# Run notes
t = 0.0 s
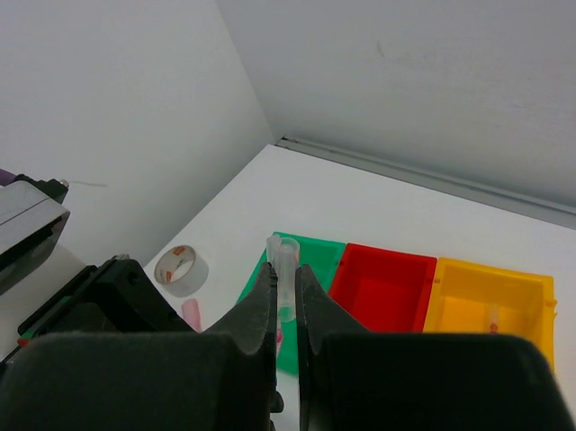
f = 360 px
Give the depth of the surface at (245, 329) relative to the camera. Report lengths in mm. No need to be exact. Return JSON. {"estimate_mm": 81}
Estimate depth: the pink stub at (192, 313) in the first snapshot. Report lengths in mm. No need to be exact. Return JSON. {"estimate_mm": 593}
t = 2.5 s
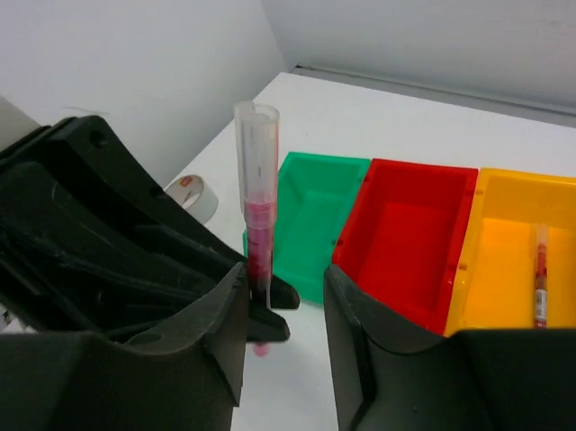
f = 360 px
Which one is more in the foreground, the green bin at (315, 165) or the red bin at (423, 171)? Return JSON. {"estimate": "red bin"}
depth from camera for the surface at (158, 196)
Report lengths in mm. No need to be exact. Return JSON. {"estimate_mm": 159}
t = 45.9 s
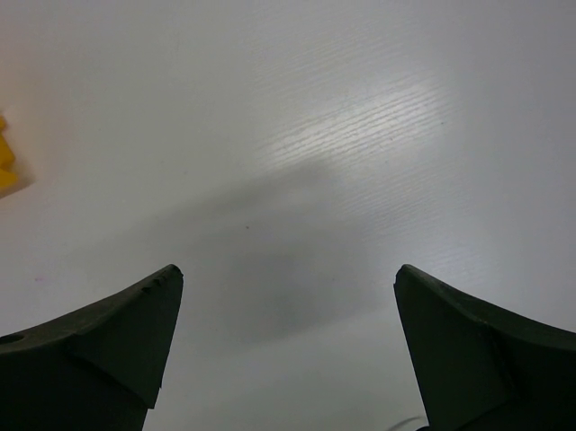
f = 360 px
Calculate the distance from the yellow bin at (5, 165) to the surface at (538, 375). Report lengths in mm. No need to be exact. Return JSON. {"estimate_mm": 367}
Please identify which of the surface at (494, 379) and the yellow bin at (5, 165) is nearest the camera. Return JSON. {"estimate": "surface at (494, 379)"}
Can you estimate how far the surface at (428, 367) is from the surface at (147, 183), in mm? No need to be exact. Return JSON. {"estimate_mm": 257}
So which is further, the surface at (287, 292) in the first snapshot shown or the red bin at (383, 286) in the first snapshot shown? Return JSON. {"estimate": "red bin at (383, 286) in the first snapshot shown"}
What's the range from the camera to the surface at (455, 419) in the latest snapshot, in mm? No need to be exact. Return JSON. {"estimate_mm": 96}
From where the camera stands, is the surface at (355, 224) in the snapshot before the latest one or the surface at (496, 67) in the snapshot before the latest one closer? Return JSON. {"estimate": "surface at (355, 224) in the snapshot before the latest one"}
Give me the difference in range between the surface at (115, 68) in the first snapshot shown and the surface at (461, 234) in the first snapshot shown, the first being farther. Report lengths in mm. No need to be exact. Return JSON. {"estimate_mm": 107}
